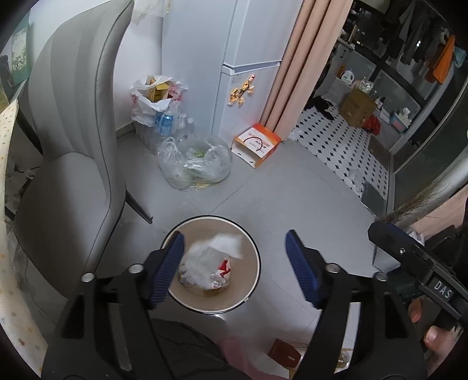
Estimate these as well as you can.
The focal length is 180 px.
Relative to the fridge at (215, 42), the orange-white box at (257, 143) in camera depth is farther.
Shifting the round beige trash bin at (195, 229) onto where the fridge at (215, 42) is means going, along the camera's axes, 1.2 inches right, 27.5 inches up and 3.0 inches forward.
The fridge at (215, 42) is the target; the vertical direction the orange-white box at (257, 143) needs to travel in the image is up.
